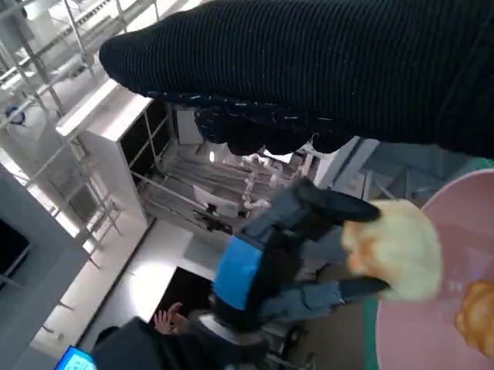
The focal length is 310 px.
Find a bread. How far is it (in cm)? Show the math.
Position in the image: (395, 248)
Edges: (391, 200), (391, 299)
Span in pixels = 299 − 200 = 99 px
Physical span ≈ 6.1 cm
Distance = focal length × physical span ÷ span in pixels = 310 × 6.1 ÷ 99 = 19.1 cm
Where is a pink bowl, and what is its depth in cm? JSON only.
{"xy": [417, 337], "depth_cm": 30.0}
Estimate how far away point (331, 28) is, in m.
0.096
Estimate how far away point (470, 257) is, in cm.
29.3
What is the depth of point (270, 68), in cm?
10.1
